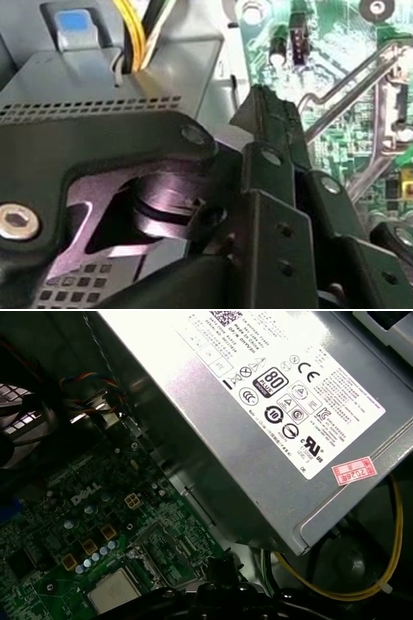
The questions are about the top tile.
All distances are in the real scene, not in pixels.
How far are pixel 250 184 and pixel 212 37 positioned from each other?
0.116 metres

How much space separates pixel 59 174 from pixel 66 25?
152mm

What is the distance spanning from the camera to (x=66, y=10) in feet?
0.717

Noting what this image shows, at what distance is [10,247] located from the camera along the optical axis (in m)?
0.070

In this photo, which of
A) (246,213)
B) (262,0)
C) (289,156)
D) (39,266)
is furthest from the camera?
(262,0)

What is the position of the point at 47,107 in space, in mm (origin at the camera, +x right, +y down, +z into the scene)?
(-59, -17, 200)

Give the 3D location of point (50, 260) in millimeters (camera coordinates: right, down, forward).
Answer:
(-21, 14, 73)

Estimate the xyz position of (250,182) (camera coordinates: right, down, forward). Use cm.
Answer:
(0.9, 0.6, 10.9)

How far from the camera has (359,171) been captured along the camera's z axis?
230 millimetres

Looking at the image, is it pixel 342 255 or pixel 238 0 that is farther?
pixel 238 0

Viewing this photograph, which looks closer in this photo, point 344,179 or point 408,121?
point 408,121

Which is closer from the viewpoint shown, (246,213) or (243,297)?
(243,297)

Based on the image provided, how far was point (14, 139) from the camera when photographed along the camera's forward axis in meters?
0.089

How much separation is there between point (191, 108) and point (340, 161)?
3.31 inches

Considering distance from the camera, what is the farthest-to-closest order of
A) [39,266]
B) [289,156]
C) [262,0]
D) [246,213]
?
[262,0] > [289,156] > [246,213] > [39,266]

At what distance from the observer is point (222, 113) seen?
0.720 ft

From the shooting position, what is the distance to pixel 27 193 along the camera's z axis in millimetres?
80

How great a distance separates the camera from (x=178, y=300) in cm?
7.7

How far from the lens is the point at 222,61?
0.681 feet

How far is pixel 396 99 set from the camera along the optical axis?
0.200 meters

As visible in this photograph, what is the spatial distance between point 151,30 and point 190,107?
35mm

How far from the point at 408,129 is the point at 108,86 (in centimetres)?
11.8

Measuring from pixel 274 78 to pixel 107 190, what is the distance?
12.4cm
